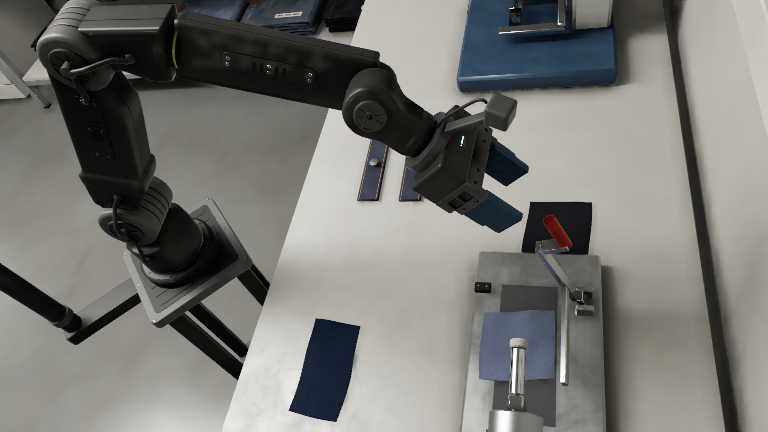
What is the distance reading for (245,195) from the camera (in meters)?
2.340

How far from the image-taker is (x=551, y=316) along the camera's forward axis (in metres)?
0.797

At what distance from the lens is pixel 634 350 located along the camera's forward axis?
0.774m

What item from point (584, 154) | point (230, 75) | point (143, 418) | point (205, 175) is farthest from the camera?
point (205, 175)

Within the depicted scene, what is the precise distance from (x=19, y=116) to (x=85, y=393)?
1911 mm

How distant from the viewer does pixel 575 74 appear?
1060 millimetres

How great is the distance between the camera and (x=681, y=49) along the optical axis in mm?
1085

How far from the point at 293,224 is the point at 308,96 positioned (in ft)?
1.543

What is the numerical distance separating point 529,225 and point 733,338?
1.060 ft

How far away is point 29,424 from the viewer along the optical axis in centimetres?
193.6

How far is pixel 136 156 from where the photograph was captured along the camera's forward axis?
74.4 cm

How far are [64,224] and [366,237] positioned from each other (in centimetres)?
204.4

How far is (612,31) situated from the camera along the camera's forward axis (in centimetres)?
109.7

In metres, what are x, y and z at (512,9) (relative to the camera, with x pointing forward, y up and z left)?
(1.143, 0.418, -0.260)

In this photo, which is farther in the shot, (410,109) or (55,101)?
(55,101)

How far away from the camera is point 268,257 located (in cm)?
211.9

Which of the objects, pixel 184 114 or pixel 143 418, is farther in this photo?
pixel 184 114

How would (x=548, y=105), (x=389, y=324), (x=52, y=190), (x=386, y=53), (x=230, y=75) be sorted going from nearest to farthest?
(x=230, y=75) < (x=389, y=324) < (x=548, y=105) < (x=386, y=53) < (x=52, y=190)

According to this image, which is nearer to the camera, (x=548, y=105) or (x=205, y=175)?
(x=548, y=105)

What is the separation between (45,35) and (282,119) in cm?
201.4

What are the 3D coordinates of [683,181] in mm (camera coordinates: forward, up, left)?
(911, 56, -483)

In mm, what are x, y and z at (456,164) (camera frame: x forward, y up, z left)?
(568, 52, -73)

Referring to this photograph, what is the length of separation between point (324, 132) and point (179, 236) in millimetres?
394
